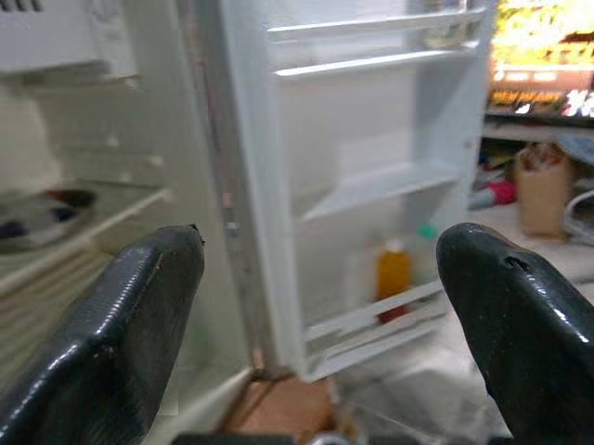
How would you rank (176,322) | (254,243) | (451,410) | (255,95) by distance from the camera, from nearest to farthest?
(176,322) → (255,95) → (254,243) → (451,410)

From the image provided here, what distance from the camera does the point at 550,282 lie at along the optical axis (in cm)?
6.8

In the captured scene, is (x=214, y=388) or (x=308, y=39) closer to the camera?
(x=308, y=39)

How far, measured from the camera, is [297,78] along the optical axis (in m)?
0.489

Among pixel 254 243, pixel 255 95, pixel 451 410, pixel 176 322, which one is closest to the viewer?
pixel 176 322

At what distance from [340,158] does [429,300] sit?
370 mm

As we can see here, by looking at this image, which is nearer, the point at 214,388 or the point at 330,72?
the point at 330,72

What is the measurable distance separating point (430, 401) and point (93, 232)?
2.841 ft

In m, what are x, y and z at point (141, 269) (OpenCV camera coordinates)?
(-0.030, 0.009, 0.070)

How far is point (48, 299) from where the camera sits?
0.592 m

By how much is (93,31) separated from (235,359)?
2.052 feet

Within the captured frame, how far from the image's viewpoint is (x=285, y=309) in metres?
0.652

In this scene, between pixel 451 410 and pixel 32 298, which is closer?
pixel 32 298

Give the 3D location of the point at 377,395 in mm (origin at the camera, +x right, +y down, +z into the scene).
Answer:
(195, 448, 968)

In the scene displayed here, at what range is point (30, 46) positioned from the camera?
1.280 ft

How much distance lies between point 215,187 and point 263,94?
0.577 feet

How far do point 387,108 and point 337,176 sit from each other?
0.445 ft

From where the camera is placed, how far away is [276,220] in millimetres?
558

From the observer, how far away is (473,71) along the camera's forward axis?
23.36 inches

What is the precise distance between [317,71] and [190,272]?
466mm

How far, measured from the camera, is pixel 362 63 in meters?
0.530

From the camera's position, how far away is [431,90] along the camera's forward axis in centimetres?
62.8

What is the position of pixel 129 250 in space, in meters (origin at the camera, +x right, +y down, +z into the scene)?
(-0.035, 0.006, 0.076)
